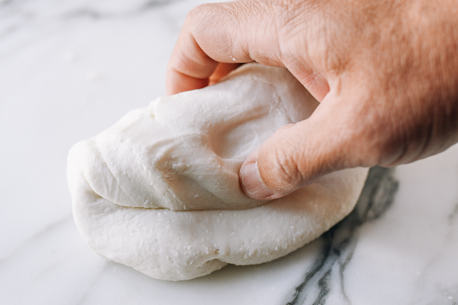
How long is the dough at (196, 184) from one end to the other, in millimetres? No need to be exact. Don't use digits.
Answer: one hundred twenty-eight millimetres
